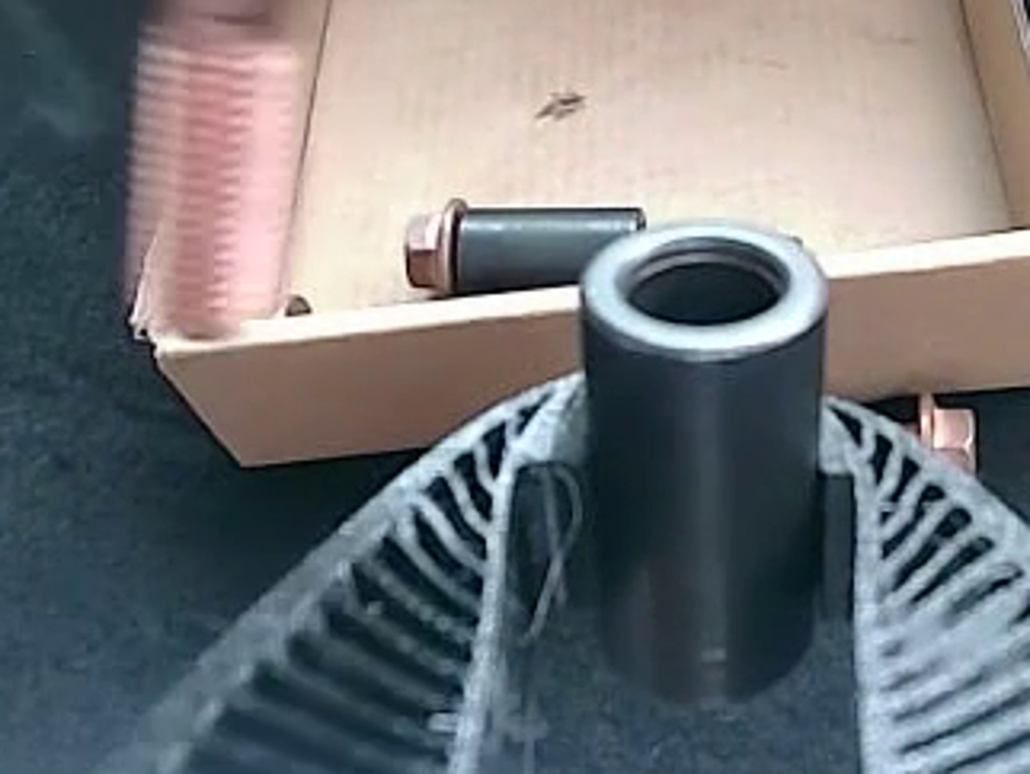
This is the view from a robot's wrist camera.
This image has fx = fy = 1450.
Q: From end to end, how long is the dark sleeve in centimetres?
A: Roughly 4.0 cm
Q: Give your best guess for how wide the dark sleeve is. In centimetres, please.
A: Roughly 1.8 cm
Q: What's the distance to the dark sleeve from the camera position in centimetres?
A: Roughly 11.0 cm
